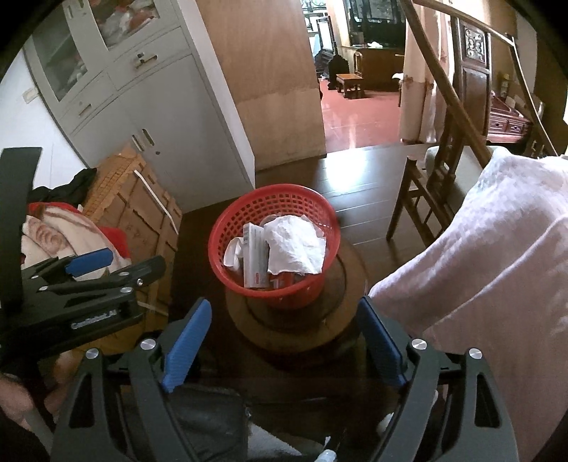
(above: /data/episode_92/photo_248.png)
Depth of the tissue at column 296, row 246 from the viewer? ~12.0 inches
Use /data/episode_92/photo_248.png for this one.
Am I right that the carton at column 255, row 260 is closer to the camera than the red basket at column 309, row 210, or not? Yes
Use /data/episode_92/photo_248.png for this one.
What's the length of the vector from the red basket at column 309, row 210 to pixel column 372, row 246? ~26.2 inches
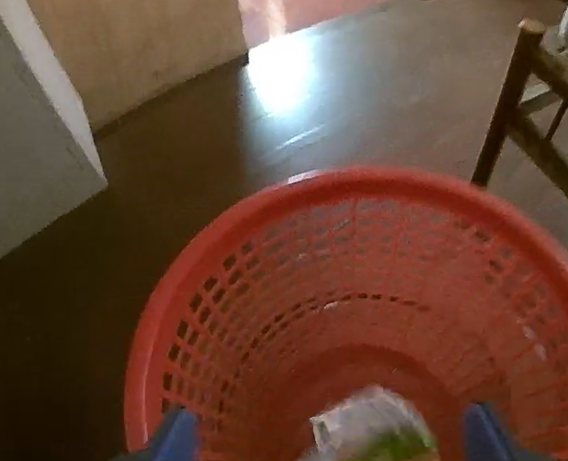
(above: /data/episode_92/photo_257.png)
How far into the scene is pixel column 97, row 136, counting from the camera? ~46.4 inches
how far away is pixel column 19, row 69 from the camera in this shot ~27.1 inches
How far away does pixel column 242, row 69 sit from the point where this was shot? ~50.8 inches
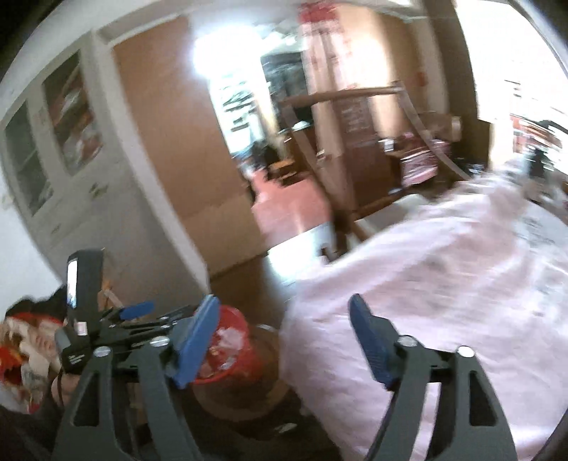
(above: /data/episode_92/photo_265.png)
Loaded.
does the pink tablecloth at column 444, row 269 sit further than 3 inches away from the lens Yes
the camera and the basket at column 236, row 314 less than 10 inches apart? No
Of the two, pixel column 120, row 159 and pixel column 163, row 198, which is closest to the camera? Pixel column 120, row 159
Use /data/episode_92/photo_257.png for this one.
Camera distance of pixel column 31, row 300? ~34.3 inches
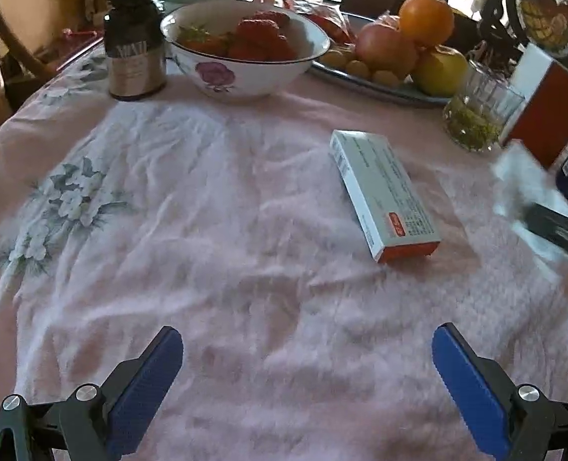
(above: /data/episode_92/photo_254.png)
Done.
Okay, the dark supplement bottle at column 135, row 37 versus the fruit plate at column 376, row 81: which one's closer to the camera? The dark supplement bottle
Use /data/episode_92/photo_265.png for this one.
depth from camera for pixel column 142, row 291 ~43.1 inches
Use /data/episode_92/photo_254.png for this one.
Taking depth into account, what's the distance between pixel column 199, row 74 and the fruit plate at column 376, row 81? ~7.5 inches
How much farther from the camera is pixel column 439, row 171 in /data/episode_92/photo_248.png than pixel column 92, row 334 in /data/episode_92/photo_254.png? 12.1 inches
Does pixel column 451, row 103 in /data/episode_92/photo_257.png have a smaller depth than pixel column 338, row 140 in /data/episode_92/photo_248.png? Yes
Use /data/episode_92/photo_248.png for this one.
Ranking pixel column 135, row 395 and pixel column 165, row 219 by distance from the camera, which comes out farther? Pixel column 165, row 219
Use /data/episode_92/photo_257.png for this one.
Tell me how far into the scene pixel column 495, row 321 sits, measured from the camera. ~8.5 inches
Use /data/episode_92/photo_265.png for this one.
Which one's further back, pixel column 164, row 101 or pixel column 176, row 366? Pixel column 164, row 101
